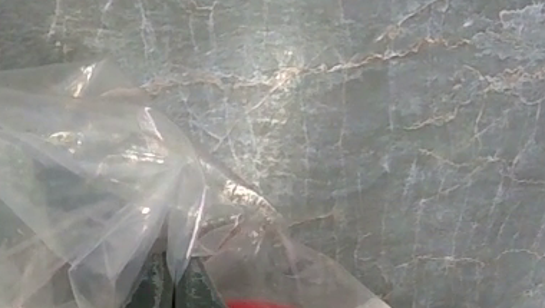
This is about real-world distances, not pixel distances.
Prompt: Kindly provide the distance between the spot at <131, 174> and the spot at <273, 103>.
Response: 0.047 metres.

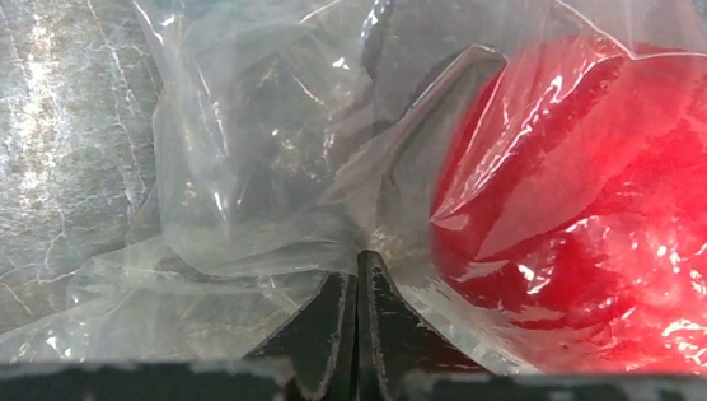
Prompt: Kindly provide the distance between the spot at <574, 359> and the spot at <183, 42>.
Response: 0.107 metres.

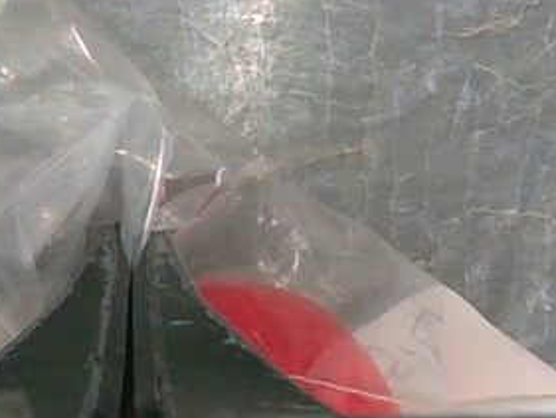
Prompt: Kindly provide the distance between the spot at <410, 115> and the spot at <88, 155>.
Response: 0.092 metres.

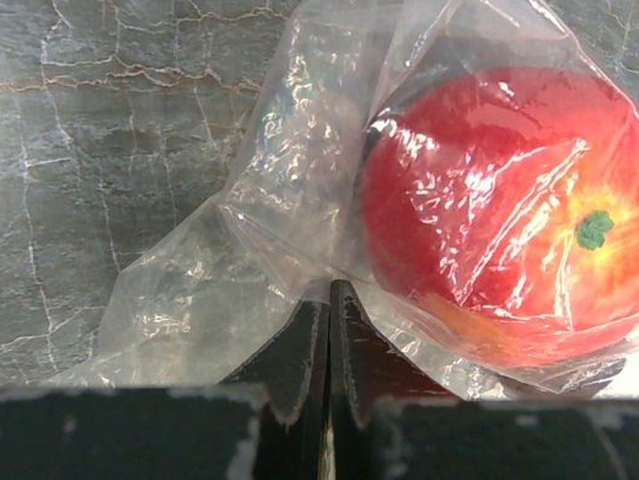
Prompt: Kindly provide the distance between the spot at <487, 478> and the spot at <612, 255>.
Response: 0.114 metres.

